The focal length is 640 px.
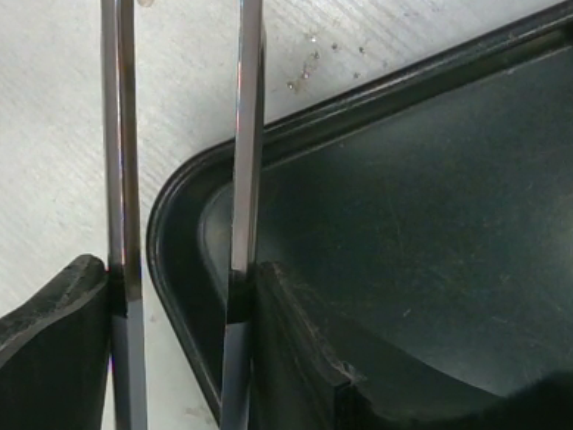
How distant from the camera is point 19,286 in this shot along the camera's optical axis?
0.246 meters

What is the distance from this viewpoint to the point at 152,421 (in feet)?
0.854

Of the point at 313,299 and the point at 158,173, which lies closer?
the point at 313,299

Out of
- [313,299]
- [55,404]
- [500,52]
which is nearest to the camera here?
[55,404]

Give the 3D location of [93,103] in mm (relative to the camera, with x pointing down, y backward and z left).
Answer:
(-41, -228, 71)

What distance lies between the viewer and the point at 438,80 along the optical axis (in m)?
0.215

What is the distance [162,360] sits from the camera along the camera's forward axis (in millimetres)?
254

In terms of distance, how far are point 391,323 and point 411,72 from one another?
0.095 meters

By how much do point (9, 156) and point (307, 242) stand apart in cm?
11.8

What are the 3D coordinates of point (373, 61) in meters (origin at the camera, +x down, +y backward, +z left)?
(-0.053, -0.225, -0.029)

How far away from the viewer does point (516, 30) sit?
0.660 feet

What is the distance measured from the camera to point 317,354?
0.089 meters

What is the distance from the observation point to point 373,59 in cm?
22.5

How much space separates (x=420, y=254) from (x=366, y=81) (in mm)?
66

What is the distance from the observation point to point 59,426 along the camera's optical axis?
0.087 meters

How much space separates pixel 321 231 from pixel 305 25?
74 mm

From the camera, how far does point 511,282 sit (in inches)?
9.64

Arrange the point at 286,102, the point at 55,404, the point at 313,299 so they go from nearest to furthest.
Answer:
the point at 55,404
the point at 313,299
the point at 286,102

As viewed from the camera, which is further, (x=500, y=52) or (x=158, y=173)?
(x=158, y=173)

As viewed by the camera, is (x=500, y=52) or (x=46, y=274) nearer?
(x=500, y=52)

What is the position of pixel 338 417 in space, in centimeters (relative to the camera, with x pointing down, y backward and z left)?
(2.0, -6.5, -0.5)

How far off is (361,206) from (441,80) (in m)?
0.052

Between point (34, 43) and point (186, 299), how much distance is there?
0.357 ft
